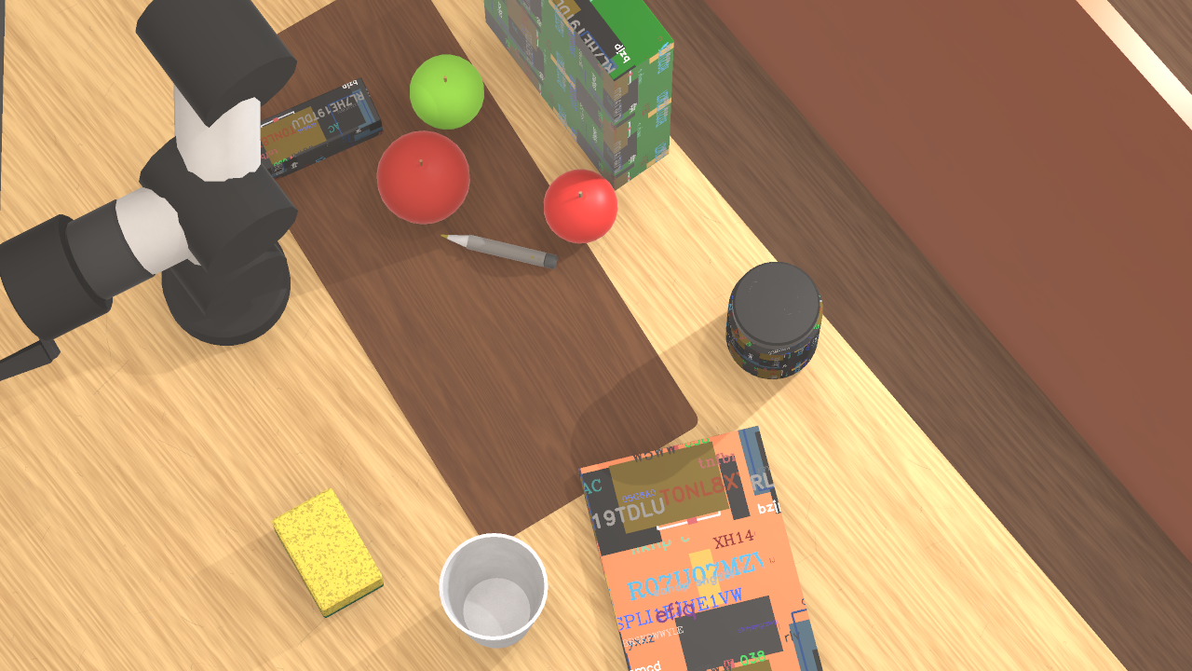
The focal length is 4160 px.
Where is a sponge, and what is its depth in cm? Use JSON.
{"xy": [328, 553], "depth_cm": 346.8}
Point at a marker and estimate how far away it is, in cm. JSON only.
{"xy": [505, 250], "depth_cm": 355.8}
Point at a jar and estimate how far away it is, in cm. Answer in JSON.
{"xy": [774, 321], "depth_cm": 344.6}
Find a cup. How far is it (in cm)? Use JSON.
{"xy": [494, 589], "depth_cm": 349.0}
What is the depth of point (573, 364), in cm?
354.4
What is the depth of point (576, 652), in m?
3.480
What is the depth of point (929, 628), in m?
3.484
